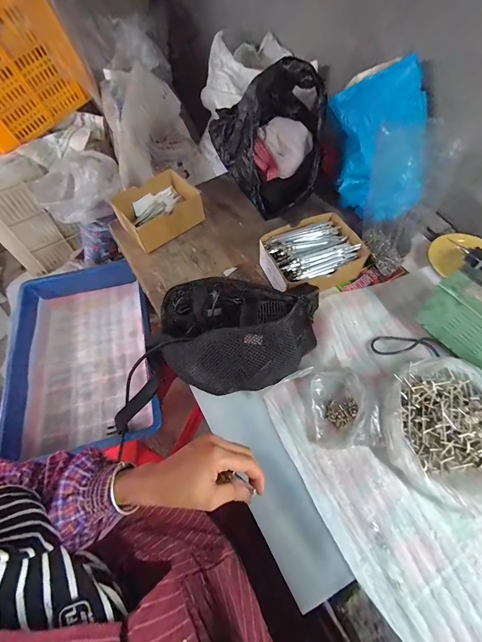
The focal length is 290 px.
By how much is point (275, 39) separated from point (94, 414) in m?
1.024

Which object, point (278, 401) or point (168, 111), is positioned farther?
point (168, 111)

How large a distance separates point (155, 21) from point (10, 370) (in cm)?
99.3

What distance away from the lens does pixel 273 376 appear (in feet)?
1.411

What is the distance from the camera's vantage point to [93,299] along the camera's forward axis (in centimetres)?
75.9

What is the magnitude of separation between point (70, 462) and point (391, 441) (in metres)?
0.404

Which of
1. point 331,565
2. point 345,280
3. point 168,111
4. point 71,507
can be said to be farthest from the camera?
point 168,111

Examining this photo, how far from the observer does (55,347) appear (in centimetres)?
66.5

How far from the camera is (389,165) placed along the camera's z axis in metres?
0.550

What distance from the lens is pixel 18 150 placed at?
75.5 cm

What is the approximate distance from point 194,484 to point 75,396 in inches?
17.26

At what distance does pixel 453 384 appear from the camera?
16.70 inches

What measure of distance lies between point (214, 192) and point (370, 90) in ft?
1.205

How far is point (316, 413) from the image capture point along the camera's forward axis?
1.432ft

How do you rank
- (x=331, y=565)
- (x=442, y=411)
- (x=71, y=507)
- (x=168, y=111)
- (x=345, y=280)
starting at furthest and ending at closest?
(x=168, y=111) > (x=345, y=280) > (x=442, y=411) > (x=331, y=565) > (x=71, y=507)

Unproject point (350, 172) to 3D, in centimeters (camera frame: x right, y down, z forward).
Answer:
(22.1, -29.9, 58.7)

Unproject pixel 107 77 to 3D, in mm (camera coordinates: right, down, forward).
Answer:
(-314, -572, 686)

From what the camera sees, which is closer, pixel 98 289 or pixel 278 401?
pixel 278 401

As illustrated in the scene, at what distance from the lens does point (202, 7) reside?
2.666 feet

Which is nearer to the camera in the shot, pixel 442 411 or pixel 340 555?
pixel 340 555

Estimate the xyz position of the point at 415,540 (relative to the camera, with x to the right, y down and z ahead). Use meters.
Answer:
(0.214, 0.269, 0.358)

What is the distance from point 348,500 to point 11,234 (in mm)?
1123

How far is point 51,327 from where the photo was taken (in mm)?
683
